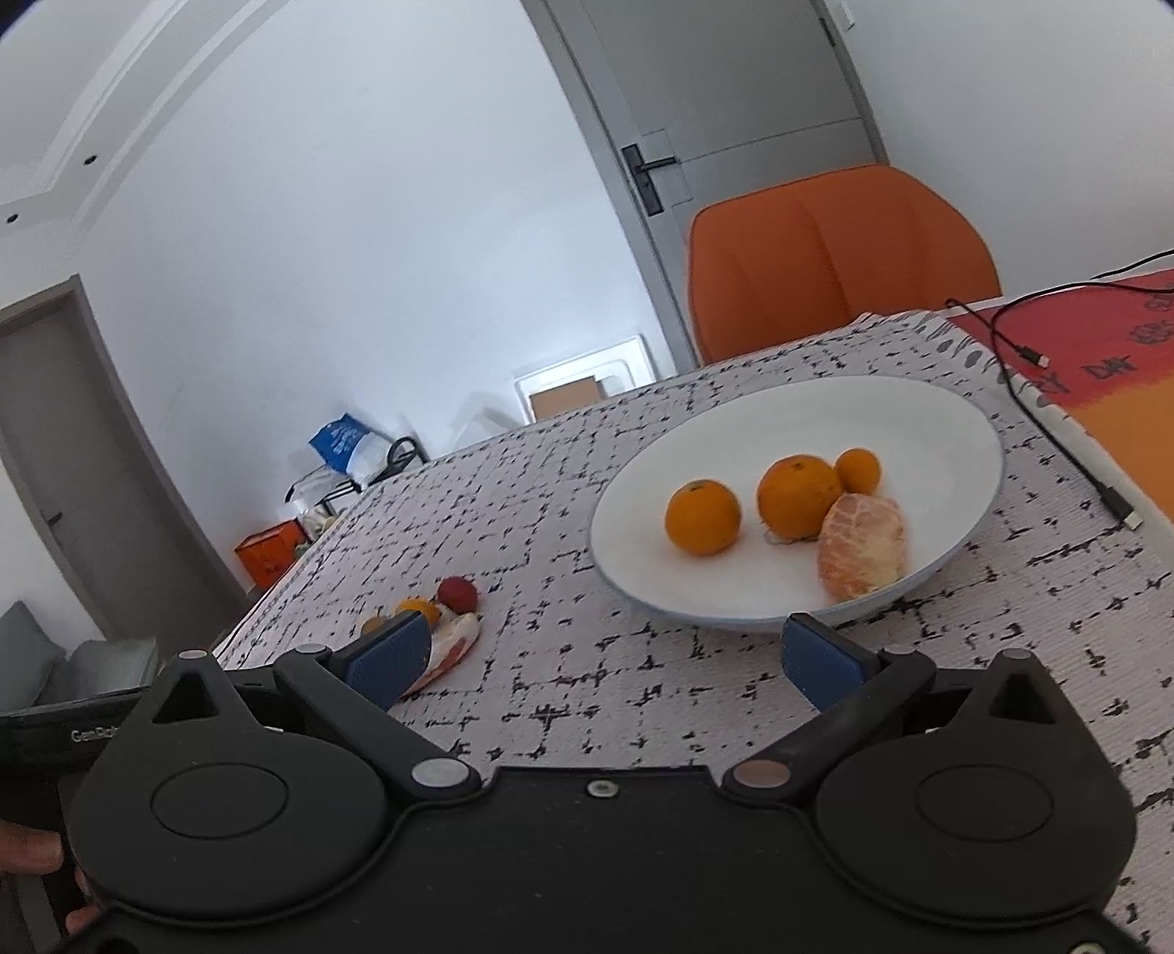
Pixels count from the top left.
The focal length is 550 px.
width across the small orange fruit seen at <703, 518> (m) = 0.037
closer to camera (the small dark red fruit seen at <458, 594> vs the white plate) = white plate
